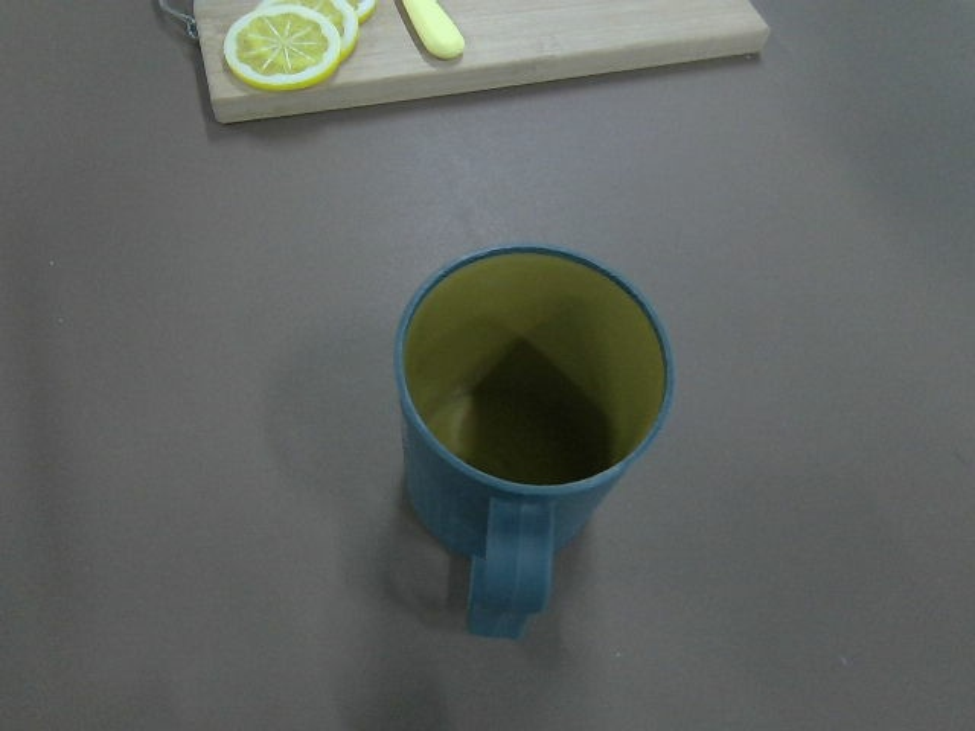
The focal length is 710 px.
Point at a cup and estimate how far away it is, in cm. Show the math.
Location: (537, 369)
Endpoints: (428, 529), (599, 265)
Size in the image = √((599 - 428)² + (529 - 265)²) = 315 px
Actual size ≈ 11.2 cm
Distance = focal length × actual size / size in the image = 710 × 11.2 / 315 = 25.2 cm
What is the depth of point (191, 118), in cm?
36.7
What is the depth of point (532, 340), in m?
0.266
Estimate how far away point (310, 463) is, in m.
0.283
